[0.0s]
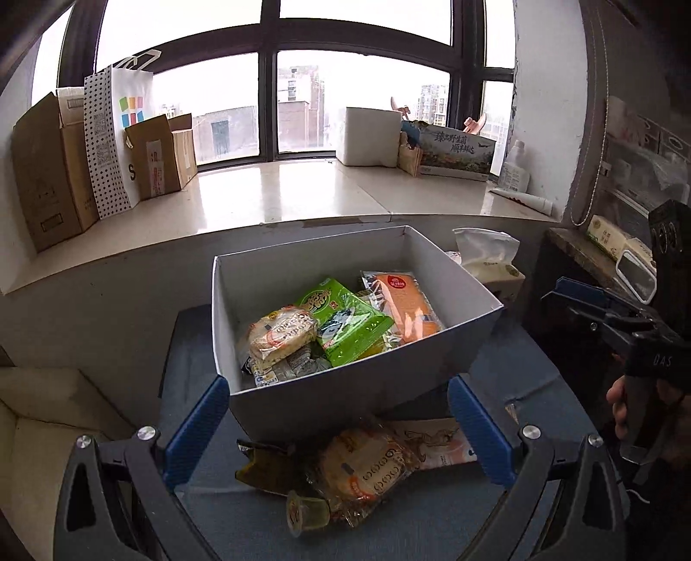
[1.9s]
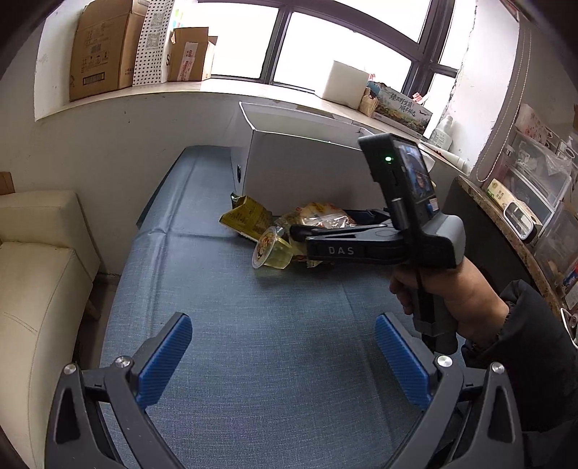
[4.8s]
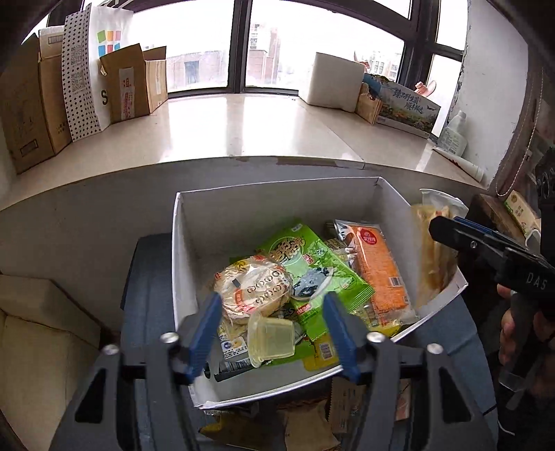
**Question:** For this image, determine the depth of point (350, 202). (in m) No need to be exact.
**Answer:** 0.30

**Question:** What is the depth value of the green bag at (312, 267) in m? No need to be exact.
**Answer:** 0.23

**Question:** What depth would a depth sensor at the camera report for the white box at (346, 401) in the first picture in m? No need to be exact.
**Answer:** 0.23

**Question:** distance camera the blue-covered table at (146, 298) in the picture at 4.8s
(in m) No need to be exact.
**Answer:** 0.25

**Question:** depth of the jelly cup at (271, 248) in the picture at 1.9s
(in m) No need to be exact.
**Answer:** 0.22

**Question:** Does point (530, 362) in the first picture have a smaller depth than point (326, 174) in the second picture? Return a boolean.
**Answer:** false

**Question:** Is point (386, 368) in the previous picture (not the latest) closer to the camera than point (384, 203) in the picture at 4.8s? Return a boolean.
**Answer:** true

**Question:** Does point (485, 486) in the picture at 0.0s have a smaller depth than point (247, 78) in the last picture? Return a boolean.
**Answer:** true

